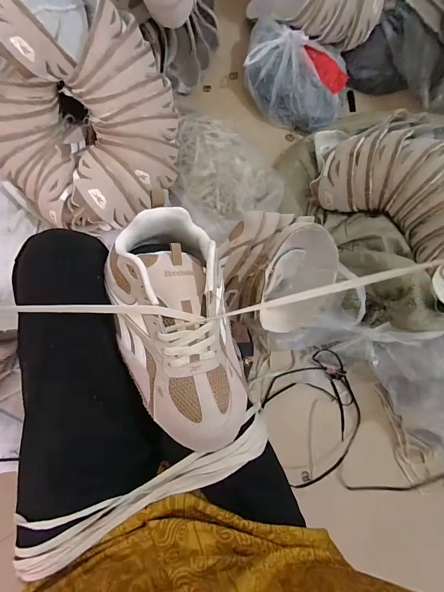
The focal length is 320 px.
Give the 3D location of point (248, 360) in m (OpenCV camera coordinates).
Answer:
(0.053, 0.137, 0.674)

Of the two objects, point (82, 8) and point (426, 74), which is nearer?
point (82, 8)

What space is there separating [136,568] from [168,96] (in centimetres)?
73.3

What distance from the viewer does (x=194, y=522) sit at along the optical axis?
0.31 m

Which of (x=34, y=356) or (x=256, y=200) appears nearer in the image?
(x=34, y=356)

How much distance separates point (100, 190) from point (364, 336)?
23.21 inches

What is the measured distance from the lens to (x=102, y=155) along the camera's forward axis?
554 mm

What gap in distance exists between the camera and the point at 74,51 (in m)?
0.61

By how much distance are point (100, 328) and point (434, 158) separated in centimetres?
65.6

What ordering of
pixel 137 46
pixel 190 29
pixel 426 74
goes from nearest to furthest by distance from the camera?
pixel 137 46, pixel 190 29, pixel 426 74

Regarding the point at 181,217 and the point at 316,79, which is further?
the point at 316,79

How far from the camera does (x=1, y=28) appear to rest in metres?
0.47

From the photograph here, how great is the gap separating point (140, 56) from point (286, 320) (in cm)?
55.4

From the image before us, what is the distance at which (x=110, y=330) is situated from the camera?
0.35m

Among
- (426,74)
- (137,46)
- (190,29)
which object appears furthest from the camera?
(426,74)

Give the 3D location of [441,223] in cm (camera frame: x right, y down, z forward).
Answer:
(41.6, -13.7, 63.7)

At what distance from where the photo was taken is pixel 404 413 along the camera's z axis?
66.3cm

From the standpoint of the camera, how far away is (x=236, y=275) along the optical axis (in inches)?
23.31

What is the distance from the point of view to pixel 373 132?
62.8 centimetres

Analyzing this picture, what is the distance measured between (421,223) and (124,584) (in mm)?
728

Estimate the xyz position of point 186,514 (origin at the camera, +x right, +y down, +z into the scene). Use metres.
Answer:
(-0.037, 0.222, 0.316)

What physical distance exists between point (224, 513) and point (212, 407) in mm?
111

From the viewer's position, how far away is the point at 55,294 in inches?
14.06
